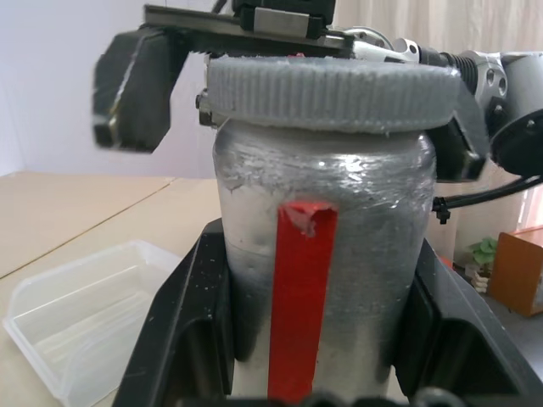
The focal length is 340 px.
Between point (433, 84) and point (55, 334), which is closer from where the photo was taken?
point (433, 84)

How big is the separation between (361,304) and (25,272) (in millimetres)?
371

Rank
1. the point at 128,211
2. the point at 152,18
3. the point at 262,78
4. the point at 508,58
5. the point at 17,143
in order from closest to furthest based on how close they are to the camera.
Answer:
the point at 262,78 → the point at 152,18 → the point at 508,58 → the point at 128,211 → the point at 17,143

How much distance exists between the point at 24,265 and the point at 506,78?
1.470 feet

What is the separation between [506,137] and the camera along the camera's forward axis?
8.50 inches

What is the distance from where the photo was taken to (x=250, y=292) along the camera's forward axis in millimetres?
65

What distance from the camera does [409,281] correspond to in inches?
2.58

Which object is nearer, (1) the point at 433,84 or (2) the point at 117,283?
(1) the point at 433,84

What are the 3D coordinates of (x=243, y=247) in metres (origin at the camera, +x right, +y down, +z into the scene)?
(-0.005, 0.008, 0.063)

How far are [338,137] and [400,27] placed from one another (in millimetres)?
1202

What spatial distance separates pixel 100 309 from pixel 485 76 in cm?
31.6

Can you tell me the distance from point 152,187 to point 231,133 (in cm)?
58.3

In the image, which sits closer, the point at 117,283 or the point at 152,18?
the point at 152,18

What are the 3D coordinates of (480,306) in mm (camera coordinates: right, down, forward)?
(39, 19, 61)

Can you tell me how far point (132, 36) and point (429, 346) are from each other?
9.0cm

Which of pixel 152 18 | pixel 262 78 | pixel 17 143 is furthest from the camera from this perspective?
pixel 17 143

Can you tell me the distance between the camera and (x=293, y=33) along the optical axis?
106mm

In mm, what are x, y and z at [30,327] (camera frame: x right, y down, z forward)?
(-167, 86, 228)

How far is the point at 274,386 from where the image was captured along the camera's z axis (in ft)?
0.23

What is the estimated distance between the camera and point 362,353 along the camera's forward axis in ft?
0.22

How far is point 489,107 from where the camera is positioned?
21.4 cm

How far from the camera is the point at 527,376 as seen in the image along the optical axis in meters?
0.05

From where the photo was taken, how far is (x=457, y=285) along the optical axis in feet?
0.21
